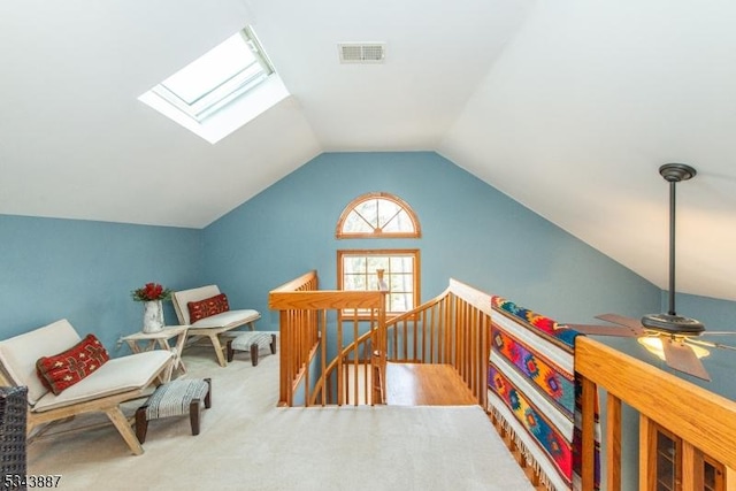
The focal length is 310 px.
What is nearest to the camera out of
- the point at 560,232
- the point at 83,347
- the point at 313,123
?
the point at 83,347

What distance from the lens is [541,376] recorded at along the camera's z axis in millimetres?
1589

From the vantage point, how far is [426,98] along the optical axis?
294cm

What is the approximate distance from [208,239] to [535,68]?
14.9 ft

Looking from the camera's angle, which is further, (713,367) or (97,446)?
(713,367)

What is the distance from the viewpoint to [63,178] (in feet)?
7.32

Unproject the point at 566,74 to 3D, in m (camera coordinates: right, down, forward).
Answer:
(1.28, -1.11, 2.03)

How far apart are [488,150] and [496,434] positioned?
2.88 m

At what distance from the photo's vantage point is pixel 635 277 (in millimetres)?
4527

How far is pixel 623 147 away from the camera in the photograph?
7.62 feet

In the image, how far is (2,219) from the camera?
7.11ft

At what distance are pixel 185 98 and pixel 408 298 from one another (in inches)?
145

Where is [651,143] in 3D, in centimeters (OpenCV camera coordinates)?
(192, -69, 213)

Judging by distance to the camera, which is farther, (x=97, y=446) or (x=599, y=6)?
(x=97, y=446)

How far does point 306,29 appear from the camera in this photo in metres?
2.02

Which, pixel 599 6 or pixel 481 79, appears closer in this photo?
pixel 599 6

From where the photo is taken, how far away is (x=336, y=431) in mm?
2066

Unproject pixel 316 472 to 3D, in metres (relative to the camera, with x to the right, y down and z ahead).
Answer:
(-0.29, 1.26, 1.75)

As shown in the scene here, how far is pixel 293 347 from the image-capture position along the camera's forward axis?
2576 mm

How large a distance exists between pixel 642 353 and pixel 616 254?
1452 mm

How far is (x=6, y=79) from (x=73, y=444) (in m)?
2.18

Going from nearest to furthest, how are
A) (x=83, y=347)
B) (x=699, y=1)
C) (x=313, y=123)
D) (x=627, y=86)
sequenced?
(x=699, y=1), (x=627, y=86), (x=83, y=347), (x=313, y=123)

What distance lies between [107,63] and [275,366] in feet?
9.44
